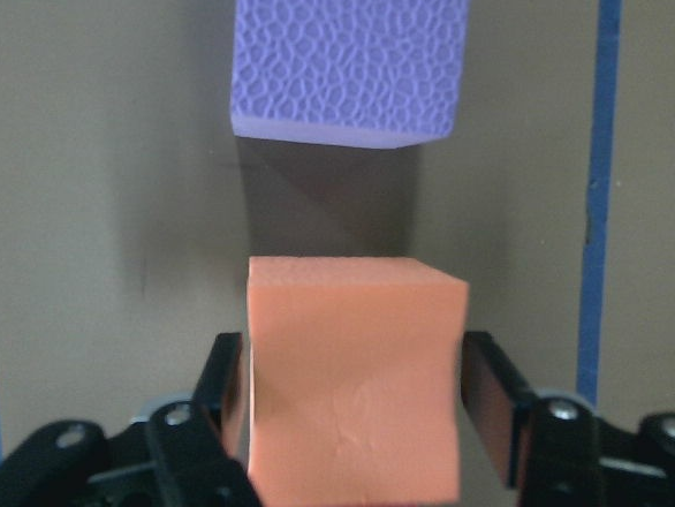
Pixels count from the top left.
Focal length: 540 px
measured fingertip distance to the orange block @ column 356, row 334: 0.6 in
